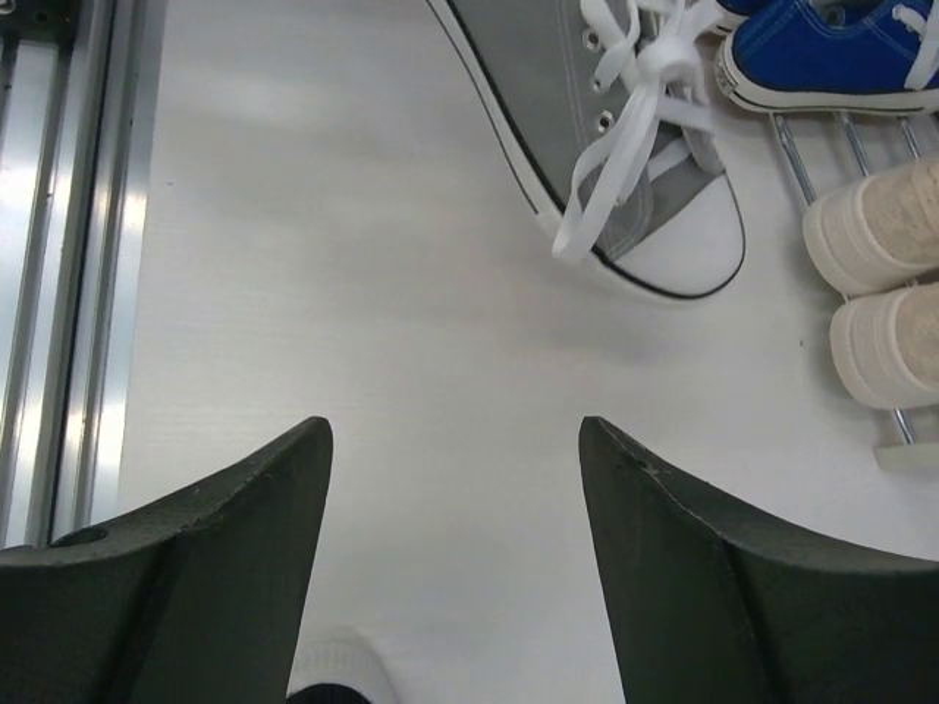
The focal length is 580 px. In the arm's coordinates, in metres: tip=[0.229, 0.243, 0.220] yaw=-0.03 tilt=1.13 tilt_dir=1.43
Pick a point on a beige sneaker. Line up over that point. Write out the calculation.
Beige sneaker: pixel (872, 231)
Spot straight below the gripper: (376, 472)
Gap right in the picture ~ 0.301 m
Gap up in the picture ~ 0.154 m
Picture right, in the arm's axes = (cos(yaw), sin(yaw)) = (cos(-0.03), sin(-0.03)) = (1.000, -0.030)
Picture up, in the arm's axes = (-sin(yaw), cos(yaw)) = (0.030, 1.000)
Move = gap right * picture right + gap up * picture up = 0.301 * (1.000, -0.030) + 0.154 * (0.030, 1.000) = (0.306, 0.145) m
Goal = tip + move = (0.229, 0.243) + (0.306, 0.145) = (0.535, 0.388) m
Length of the move = sqrt(0.306**2 + 0.145**2) = 0.339 m
Lined up already (within 0.02 m)? 0.339 >= 0.02, so no
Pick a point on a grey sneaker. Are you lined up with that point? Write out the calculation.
Grey sneaker: pixel (592, 91)
Spot straight below the gripper: (376, 472)
Gap right in the picture ~ 0.066 m
Gap up in the picture ~ 0.150 m
Picture right, in the arm's axes = (cos(yaw), sin(yaw)) = (cos(-0.03), sin(-0.03)) = (1.000, -0.030)
Picture up, in the arm's axes = (-sin(yaw), cos(yaw)) = (0.030, 1.000)
Move = gap right * picture right + gap up * picture up = 0.066 * (1.000, -0.030) + 0.150 * (0.030, 1.000) = (0.071, 0.148) m
Goal = tip + move = (0.229, 0.243) + (0.071, 0.148) = (0.300, 0.391) m
Length of the move = sqrt(0.071**2 + 0.148**2) = 0.164 m
Lined up (within 0.02 m)? 0.164 >= 0.02, so no
